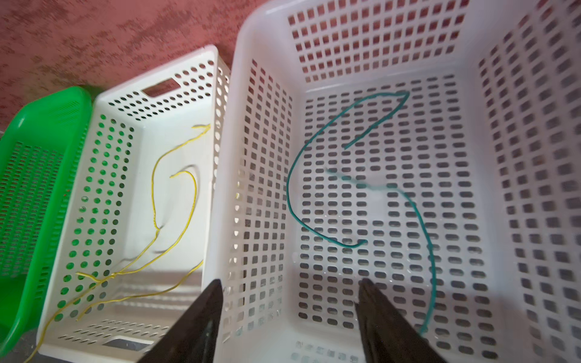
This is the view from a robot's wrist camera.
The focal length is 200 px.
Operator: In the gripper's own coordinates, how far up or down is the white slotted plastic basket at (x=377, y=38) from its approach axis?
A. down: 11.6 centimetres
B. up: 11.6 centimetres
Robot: B.
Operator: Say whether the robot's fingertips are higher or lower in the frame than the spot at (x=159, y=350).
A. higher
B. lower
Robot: A.
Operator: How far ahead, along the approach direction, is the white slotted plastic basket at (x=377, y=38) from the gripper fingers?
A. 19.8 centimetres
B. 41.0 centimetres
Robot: A.
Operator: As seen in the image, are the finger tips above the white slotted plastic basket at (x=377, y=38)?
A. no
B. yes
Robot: A.
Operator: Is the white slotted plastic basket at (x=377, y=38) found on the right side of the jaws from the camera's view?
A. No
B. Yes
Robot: B.
